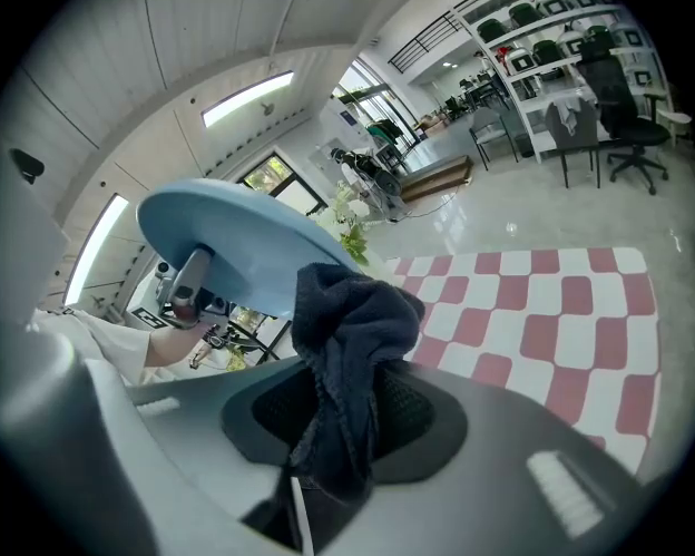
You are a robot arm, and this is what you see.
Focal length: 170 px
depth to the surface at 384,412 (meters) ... 0.08
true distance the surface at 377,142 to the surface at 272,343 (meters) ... 5.15
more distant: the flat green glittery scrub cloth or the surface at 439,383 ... no flat green glittery scrub cloth visible
